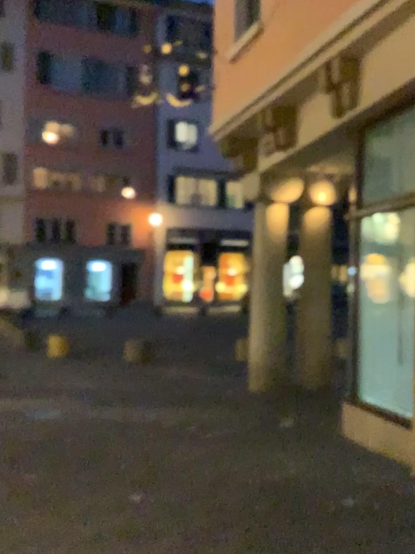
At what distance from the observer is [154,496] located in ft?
16.4

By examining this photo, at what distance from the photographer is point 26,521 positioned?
449cm

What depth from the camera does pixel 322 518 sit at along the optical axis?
4.47 meters

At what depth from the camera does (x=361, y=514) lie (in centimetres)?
452
